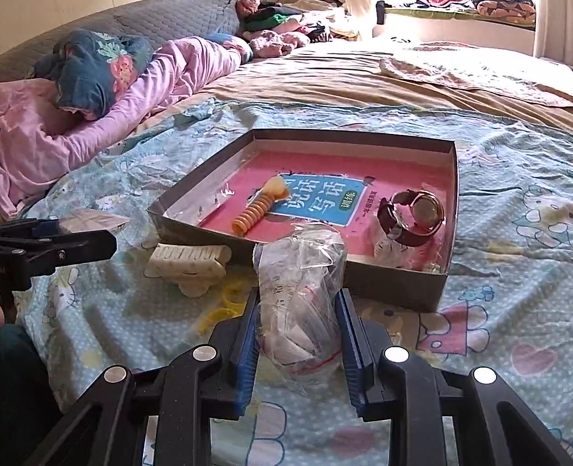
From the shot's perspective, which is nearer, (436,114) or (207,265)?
(207,265)

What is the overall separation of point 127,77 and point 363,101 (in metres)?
0.65

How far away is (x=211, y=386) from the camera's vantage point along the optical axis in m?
0.07

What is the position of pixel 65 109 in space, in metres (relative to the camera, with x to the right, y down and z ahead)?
(-0.530, -0.286, 0.521)

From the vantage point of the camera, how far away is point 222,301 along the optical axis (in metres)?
0.24

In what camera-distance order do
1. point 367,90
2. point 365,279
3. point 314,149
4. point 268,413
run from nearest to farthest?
point 268,413 < point 365,279 < point 314,149 < point 367,90

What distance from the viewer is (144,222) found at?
0.36 meters

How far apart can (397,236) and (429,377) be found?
16.3 cm

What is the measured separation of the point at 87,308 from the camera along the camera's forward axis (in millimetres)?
255

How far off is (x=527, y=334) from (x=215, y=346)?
210mm

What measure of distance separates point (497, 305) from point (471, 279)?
3.4 cm

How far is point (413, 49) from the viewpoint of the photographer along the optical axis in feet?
3.54

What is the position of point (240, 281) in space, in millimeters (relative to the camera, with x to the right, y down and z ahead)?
(-40, 42, 256)

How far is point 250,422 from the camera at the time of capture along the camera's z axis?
0.16 metres

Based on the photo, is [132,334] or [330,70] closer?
[132,334]

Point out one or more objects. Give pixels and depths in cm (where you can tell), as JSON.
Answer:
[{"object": "yellow hoop", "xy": [225, 298]}, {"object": "tray", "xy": [399, 287], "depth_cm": 19.6}, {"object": "brown watch", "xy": [415, 215], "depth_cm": 26.4}]

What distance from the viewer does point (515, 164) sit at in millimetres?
298

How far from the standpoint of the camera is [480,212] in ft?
0.86
